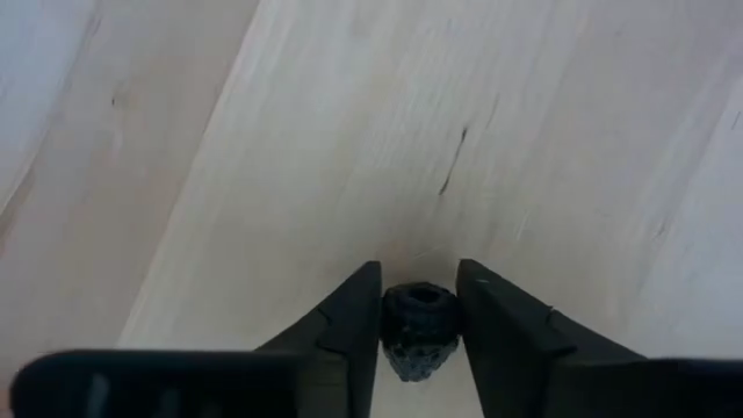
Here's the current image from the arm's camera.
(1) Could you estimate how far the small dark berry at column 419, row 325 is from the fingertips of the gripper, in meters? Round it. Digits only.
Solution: 0.02
